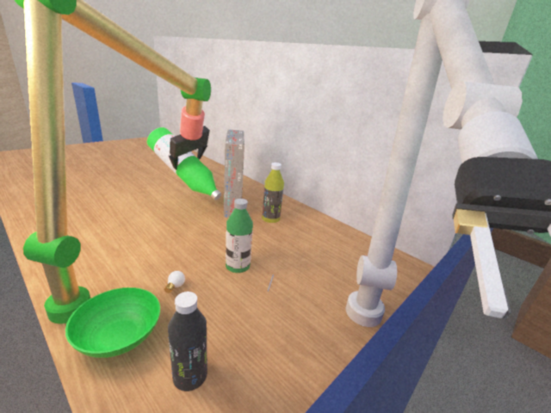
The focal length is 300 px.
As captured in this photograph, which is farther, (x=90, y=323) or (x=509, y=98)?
(x=90, y=323)

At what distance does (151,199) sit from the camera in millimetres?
1053

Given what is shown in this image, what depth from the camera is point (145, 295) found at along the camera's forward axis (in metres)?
0.590

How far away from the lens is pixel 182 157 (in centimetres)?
95.0

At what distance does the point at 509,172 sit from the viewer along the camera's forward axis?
25.7 centimetres

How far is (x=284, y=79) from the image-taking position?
1.052 m

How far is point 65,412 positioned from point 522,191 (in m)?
1.724

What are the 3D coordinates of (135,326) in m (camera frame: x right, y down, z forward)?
(-0.267, 0.229, 0.564)

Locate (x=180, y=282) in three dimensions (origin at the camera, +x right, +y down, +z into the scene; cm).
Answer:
(-21.2, 17.0, 65.9)

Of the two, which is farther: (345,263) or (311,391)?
(345,263)

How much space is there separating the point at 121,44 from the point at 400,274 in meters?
0.823

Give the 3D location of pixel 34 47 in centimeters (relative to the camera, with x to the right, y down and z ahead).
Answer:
(-35.0, -23.0, 42.8)

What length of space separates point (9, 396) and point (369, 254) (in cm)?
167.8

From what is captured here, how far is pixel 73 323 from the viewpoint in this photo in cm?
51.8

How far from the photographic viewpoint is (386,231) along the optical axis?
1.824ft

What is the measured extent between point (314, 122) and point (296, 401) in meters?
0.810

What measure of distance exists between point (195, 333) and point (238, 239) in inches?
11.44

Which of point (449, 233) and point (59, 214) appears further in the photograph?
point (449, 233)

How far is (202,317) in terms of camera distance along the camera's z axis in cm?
44.3

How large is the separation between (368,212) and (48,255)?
2.691 feet

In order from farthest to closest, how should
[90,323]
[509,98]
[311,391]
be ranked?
[90,323], [311,391], [509,98]

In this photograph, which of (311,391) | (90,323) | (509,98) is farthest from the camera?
(90,323)

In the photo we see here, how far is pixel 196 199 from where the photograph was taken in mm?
1088
